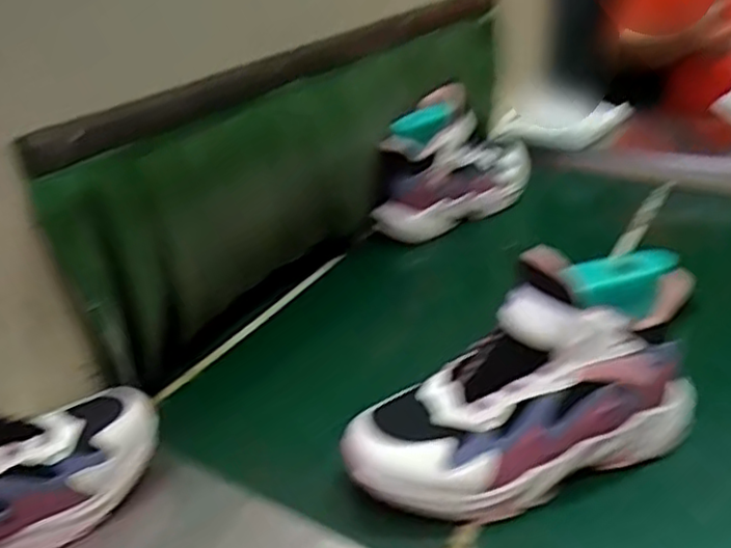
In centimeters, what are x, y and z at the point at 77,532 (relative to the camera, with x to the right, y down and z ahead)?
(-19.3, 17.4, 45.8)

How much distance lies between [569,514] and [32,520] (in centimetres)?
36.2

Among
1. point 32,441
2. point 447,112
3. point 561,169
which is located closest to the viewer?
point 32,441

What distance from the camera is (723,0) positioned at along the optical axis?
1124mm

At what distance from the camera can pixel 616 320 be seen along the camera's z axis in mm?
483

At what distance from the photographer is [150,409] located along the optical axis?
0.501m

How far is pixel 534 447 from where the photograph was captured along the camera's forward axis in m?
0.488

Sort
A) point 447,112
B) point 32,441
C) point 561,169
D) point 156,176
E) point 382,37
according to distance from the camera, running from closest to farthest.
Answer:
point 32,441, point 156,176, point 382,37, point 447,112, point 561,169

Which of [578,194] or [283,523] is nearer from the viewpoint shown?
[283,523]

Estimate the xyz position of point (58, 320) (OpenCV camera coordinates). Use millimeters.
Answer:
(-243, 36, 539)

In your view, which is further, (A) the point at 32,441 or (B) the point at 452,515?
(B) the point at 452,515

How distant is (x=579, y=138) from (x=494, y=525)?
713 mm

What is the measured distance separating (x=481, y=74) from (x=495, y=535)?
72.3cm

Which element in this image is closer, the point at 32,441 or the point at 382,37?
the point at 32,441

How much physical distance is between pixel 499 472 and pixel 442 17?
605 mm

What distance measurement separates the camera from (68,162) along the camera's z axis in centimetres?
50.0

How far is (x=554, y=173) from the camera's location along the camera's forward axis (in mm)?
1057

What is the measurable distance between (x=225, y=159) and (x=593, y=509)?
428mm

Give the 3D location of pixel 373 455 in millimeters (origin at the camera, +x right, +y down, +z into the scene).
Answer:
(5, 129, 491)

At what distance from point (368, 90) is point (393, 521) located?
490 millimetres

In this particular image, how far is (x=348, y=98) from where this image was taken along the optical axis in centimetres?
76.7

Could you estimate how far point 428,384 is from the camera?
1.730ft

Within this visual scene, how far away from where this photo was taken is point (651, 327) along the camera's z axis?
0.506 m
